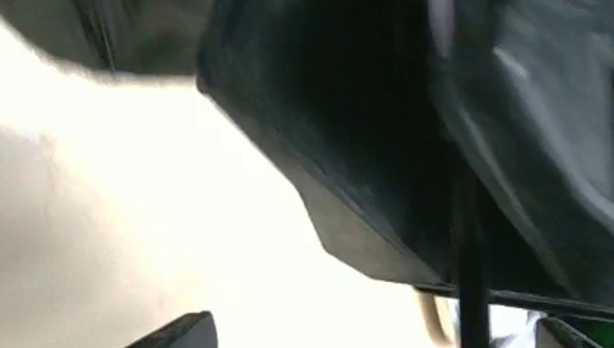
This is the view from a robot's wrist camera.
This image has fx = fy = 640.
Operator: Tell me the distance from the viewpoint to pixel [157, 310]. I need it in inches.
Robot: approx. 19.4 inches
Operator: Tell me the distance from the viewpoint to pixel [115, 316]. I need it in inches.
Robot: approx. 18.5 inches
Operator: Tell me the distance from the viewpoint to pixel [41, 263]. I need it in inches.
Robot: approx. 17.9 inches
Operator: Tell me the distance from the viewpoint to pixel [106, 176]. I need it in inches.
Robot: approx. 20.4 inches
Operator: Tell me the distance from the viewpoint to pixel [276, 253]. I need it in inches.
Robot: approx. 23.4 inches
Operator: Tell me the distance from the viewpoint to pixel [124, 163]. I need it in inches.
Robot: approx. 21.0 inches
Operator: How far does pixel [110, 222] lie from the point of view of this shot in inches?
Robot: approx. 19.8 inches
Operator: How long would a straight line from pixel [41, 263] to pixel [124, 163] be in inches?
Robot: approx. 4.3 inches
